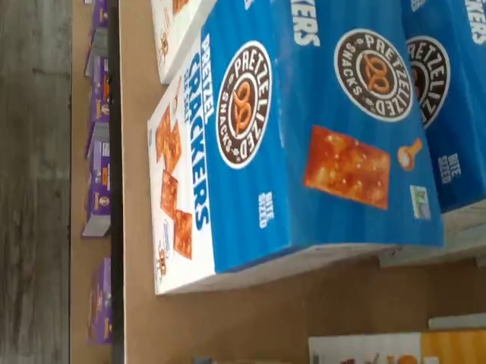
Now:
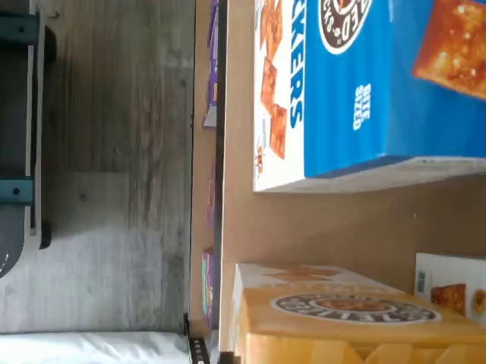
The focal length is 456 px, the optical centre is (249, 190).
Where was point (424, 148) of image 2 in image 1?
[318, 238]
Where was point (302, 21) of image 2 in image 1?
[201, 142]
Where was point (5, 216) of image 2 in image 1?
out of view
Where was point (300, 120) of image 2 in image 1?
[206, 222]
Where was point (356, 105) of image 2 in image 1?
[260, 208]
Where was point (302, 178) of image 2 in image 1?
[211, 274]
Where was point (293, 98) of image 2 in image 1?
[197, 204]
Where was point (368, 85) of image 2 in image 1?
[270, 192]
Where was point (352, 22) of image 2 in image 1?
[249, 145]
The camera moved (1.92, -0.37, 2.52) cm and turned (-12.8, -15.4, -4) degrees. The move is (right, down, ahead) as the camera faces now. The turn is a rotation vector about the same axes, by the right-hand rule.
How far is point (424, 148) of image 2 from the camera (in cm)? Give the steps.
Same point in image 1: (318, 238)
Lens distortion: small
With the camera's turn undone = (318, 238) rotated by (12.8, 15.4, 4) degrees = (452, 145)
Shift in x = 452 - 424 = 28 px
Pixels from centre = 452 - 249 = 203 px
Depth = (focal length * move right - pixels from centre * move ahead) / shift = (456 * 1.92 - 203 * 2.52) / 28 = (875.52 - 511.56) / 28 = 363.96 / 28 = 13.0 cm
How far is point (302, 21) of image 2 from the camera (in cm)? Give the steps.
Same point in image 1: (201, 142)
Lens distortion: small
With the camera's turn undone = (201, 142) rotated by (12.8, 15.4, 4) degrees = (333, 34)
Shift in x = 333 - 302 = 31 px
Pixels from centre = 333 - 249 = 84 px
Depth = (focal length * move right - pixels from centre * move ahead) / shift = (456 * 1.92 - 84 * 2.52) / 31 = (875.52 - 211.68) / 31 = 663.84 / 31 = 21.4 cm
